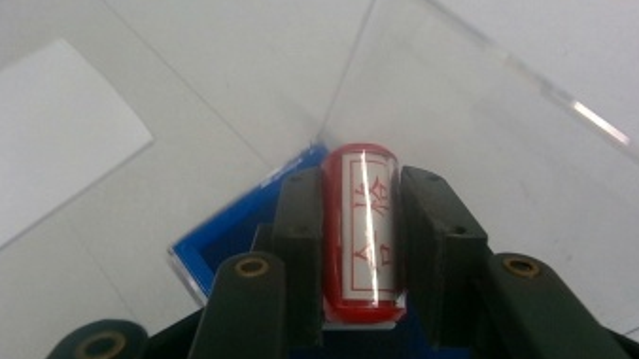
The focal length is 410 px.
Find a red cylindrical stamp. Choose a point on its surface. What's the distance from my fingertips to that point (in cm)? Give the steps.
Where the fingertips would meet: pixel (357, 203), depth ~ 11.2 cm
Red cylindrical stamp: pixel (362, 290), depth ~ 8.4 cm
Forward = object depth - fingertip depth = 8.4 - 11.2 = -2.8 cm
Right of the fingertips ~ -0.1 cm
Down from the fingertips ~ 1.6 cm
Total distance = sqrt(forward**2 + right**2 + down**2) = sqrt((-2.8)**2 + (-0.1)**2 + 1.6**2) = 3.2 cm
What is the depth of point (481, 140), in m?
0.22
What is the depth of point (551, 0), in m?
0.27
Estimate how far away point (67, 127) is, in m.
0.22
